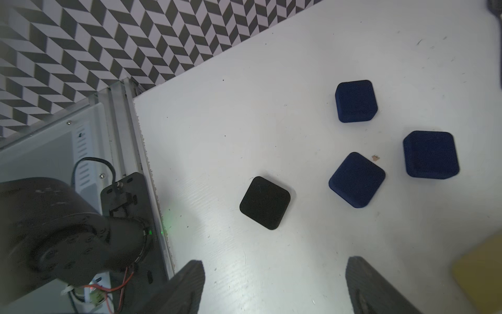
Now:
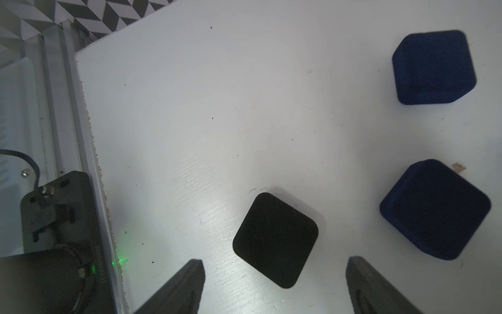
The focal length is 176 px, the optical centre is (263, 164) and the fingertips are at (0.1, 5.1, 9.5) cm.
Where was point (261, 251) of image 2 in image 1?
[256, 210]
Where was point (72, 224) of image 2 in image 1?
[135, 205]
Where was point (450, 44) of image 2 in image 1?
[363, 88]
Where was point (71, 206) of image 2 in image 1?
[134, 194]
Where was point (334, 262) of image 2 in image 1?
[302, 216]
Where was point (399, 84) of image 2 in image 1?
[338, 110]
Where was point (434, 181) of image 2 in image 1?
[356, 164]
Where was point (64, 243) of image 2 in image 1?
[131, 215]
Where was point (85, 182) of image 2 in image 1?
[142, 179]
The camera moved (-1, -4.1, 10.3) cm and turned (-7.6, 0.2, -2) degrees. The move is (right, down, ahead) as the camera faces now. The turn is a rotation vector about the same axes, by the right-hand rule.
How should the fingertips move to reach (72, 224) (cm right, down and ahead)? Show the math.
Same point in image 1: (135, 205)
Lens distortion: small
Without the rotation = (135, 205) rotated by (7.6, -0.2, 2) degrees = (136, 177)
Parallax in x = 136 - 72 = 64 px
Pixels from centre = 136 - 263 = -127 px
Depth = (focal length * move right - pixels from centre * move ahead) / parallax = (176 * (-1) - (-127) * 10.3) / 64 = (-176 - (-1308.1)) / 64 = 1132.1 / 64 = 17.7 cm
Right of the camera: about -19.4 cm
Down from the camera: about 5.7 cm
Offset = (right, down, depth) - fingertips = (-19.4, 5.7, 17.7) - (0.1, 5.1, 9.5) = (-19.5, 0.6, 8.2) cm
Between the fingers? no
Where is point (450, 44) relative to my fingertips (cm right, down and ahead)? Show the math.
Same point in image 1: (363, 88)
Lens distortion: small
Without the rotation = (363, 88) rotated by (7.6, -0.2, 2) degrees = (372, 63)
Parallax in x = 372 - 450 = -78 px
Pixels from centre = 372 - 263 = 109 px
Depth = (focal length * move right - pixels from centre * move ahead) / parallax = (176 * (-1) - 109 * 10.3) / (-78) = (-176 - 1122.7) / (-78) = -1298.7 / (-78) = 16.7 cm
Right of the camera: about 17.8 cm
Down from the camera: about -10.7 cm
Offset = (right, down, depth) - fingertips = (17.8, -10.7, 16.7) - (0.1, 5.1, 9.5) = (17.7, -15.8, 7.2) cm
Between the fingers? no
